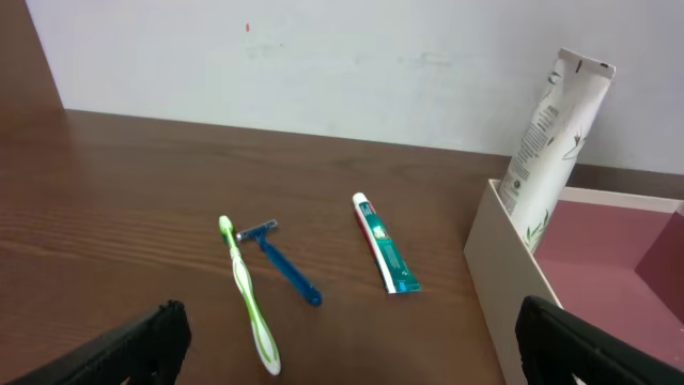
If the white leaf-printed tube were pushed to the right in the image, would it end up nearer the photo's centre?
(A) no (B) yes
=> (A)
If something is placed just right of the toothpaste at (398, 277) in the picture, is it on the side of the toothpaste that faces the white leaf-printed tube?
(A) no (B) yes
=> (B)
